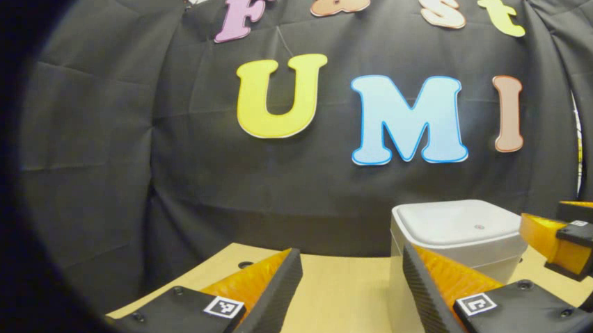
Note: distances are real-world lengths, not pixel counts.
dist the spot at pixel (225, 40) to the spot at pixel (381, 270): 120.5 cm
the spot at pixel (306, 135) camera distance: 74.9 cm
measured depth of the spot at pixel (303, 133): 75.2 cm
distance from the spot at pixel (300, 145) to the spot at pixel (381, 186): 31.4 cm
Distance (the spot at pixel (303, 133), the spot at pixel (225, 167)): 35.4 cm
